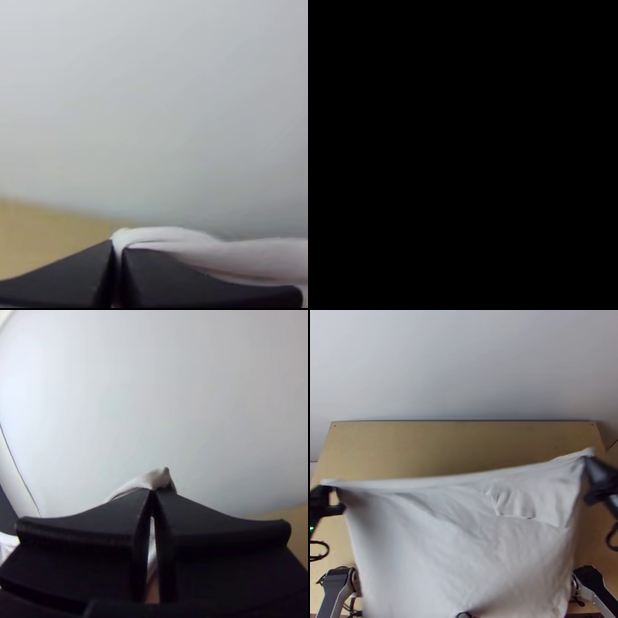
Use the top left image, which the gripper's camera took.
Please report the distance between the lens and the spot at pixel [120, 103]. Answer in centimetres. 55.1
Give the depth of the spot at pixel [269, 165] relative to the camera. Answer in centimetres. 65.1
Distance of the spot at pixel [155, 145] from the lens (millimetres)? 596
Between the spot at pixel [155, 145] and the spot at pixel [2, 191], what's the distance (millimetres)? 402
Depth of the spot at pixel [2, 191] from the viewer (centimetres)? 59.1
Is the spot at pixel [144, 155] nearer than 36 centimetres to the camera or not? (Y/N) N
